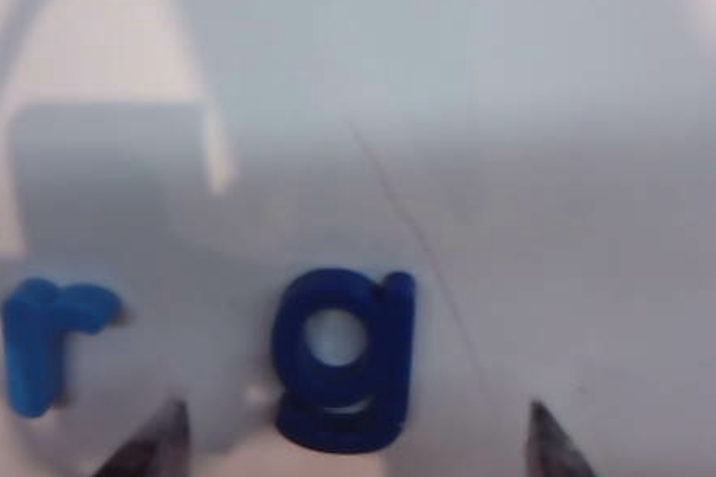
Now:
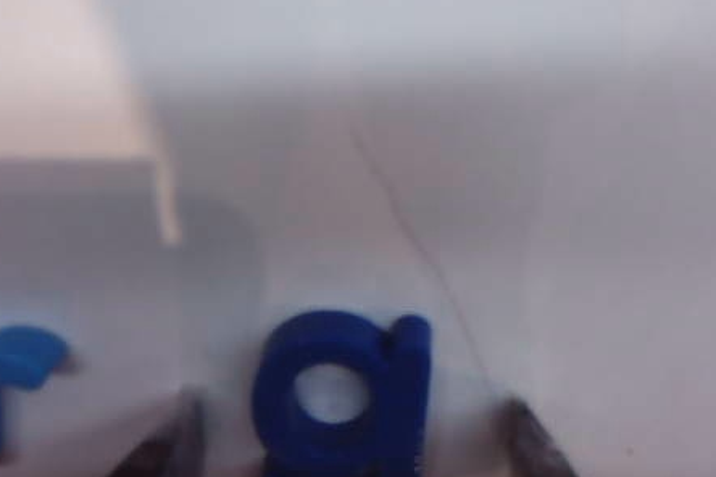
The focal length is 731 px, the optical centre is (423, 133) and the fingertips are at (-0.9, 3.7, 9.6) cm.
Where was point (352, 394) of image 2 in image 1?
[352, 340]
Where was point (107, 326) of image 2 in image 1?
[153, 283]
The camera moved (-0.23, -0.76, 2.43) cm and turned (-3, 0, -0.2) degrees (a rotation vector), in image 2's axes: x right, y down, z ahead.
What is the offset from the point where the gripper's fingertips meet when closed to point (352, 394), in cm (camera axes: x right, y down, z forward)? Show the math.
Same point in image 1: (352, 340)
Lens distortion: small
Corrected for the turn = (352, 340) rotated by (3, 0, 0.2) degrees = (352, 299)
Parallax in y = 299 − 394 = -95 px
Pixels from centre = 299 − 133 = 166 px
Depth = (focal length × move down − pixels from centre × move ahead) ÷ parallax = (731 × (-0.76) − 166 × 2.43) ÷ (-95) = (-555.56 − 403.38) ÷ (-95) = -958.94 ÷ (-95) = 10.1 cm
Right of the camera = (x − centre x) × depth ÷ focal length = (352 − 423) × 10.1 ÷ 731 = -1.0 cm
Down from the camera = (y − centre y) × depth ÷ focal length = (394 − 133) × 10.1 ÷ 731 = 3.6 cm
From the fingertips = (right, down, depth) − fingertips = (-1.0, 3.6, 10.1) − (-0.9, 3.7, 9.6) = (-0.1, -0.1, 0.5) cm
Between the fingers? maybe
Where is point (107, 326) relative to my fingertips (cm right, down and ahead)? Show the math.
Same point in image 1: (153, 283)
Lens distortion: small
Corrected for the turn = (153, 283) rotated by (3, 0, 0.2) degrees = (155, 243)
Parallax in y = 243 − 326 = -83 px
Pixels from centre = 243 − 133 = 110 px
Depth = (focal length × move down − pixels from centre × move ahead) ÷ parallax = (731 × (-0.76) − 110 × 2.43) ÷ (-83) = (-555.56 − 267.3) ÷ (-83) = -822.86 ÷ (-83) = 9.9 cm
Right of the camera = (x − centre x) × depth ÷ focal length = (107 − 423) × 9.9 ÷ 731 = -4.3 cm
Down from the camera = (y − centre y) × depth ÷ focal length = (326 − 133) × 9.9 ÷ 731 = 2.6 cm
From the fingertips = (right, down, depth) − fingertips = (-4.3, 2.6, 9.9) − (-0.9, 3.7, 9.6) = (-3.4, -1.1, 0.3) cm
Between the fingers? maybe
